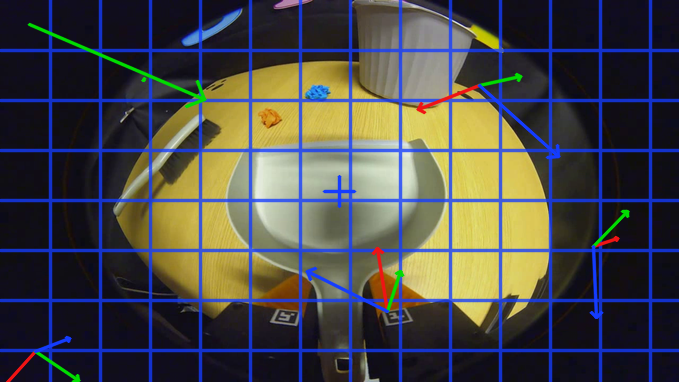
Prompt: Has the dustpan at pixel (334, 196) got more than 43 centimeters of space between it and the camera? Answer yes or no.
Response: No

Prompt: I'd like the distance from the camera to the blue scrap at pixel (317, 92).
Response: About 24 centimeters

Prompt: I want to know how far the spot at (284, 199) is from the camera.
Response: About 17 centimeters

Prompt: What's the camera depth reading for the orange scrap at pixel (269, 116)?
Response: About 22 centimeters

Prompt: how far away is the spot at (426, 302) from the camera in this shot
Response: About 7 centimeters

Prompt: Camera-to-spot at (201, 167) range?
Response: About 20 centimeters

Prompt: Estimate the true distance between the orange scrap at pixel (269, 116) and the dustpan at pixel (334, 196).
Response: About 18 centimeters

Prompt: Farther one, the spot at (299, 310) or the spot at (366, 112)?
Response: The spot at (366, 112)

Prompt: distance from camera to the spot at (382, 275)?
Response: About 12 centimeters

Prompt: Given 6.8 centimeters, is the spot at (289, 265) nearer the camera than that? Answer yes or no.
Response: No

